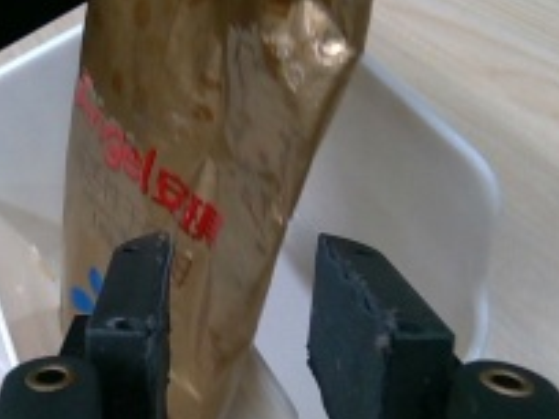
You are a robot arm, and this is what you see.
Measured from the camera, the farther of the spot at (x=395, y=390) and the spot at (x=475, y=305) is the spot at (x=475, y=305).
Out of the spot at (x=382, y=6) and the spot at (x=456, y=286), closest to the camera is the spot at (x=456, y=286).
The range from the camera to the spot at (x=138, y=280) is 8.2 centimetres.
